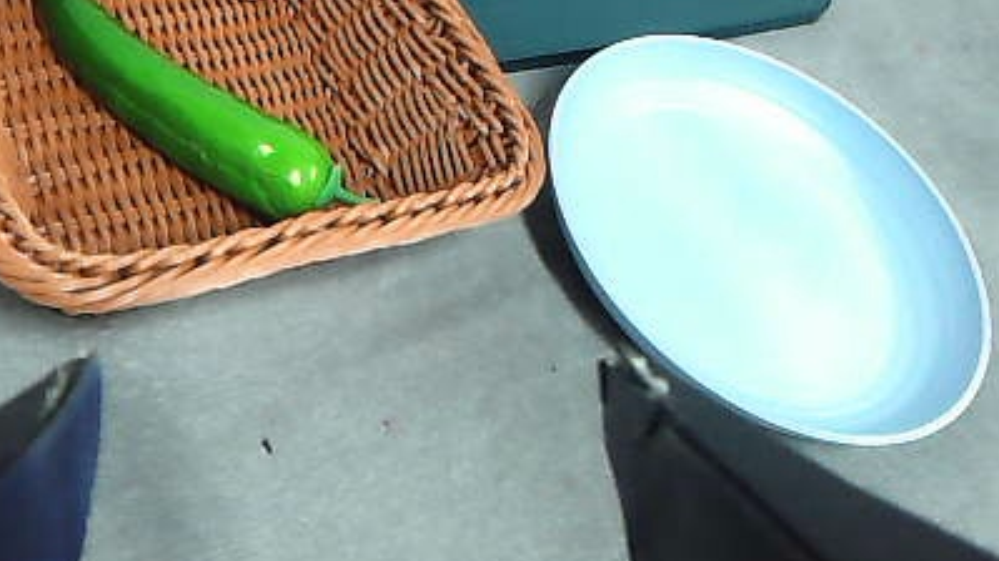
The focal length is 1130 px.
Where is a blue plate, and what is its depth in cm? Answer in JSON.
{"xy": [752, 226], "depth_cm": 48.7}
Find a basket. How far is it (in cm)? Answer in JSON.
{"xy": [364, 51], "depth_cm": 43.7}
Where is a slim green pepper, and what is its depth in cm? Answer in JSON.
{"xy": [251, 156], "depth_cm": 37.1}
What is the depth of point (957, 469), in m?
0.44
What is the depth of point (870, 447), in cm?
43.4
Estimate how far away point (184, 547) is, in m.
0.33
